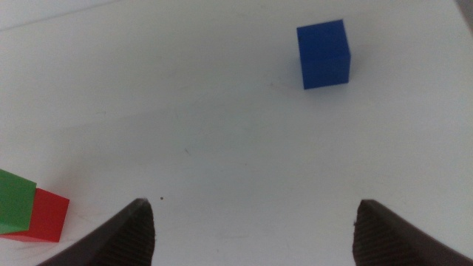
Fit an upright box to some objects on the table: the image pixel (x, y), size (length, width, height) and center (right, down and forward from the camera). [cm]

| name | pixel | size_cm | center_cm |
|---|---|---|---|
| blue cube | [325, 57] | [5.3, 5.1, 5.2] | [10.0, -8.7, 38.8] |

